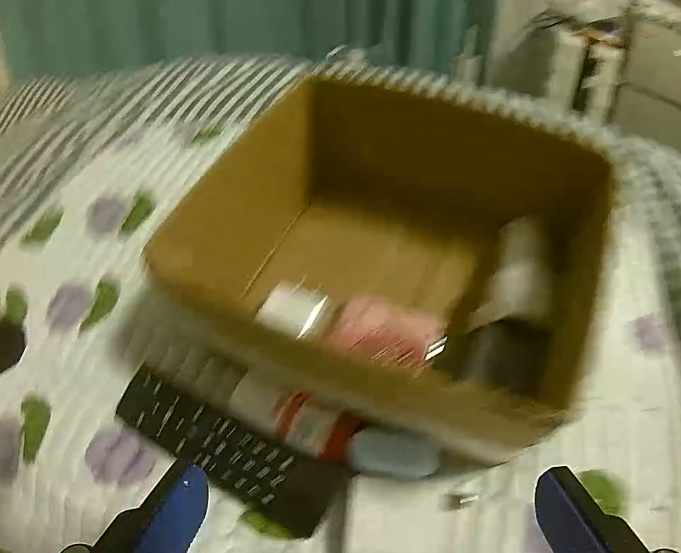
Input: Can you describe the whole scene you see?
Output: A brown cardboard box holds a few items, including something pink, something white and a bottle-like item that is pale at one end and dark at the other. In front of it lie a black remote with many buttons, a red and white item and a pale blue rounded object. Everything is on a patterned cloth, with a teal curtain behind, and the picture is somewhat blurred.
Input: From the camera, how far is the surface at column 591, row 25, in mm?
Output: approximately 1270 mm
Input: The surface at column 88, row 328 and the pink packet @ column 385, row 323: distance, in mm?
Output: approximately 223 mm
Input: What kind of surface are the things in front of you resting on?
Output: They are resting on a pale fabric cover patterned with purple and green shapes, like bedding.
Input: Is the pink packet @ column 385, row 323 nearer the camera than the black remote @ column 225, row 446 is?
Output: no
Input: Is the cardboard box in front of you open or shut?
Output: Open at the top
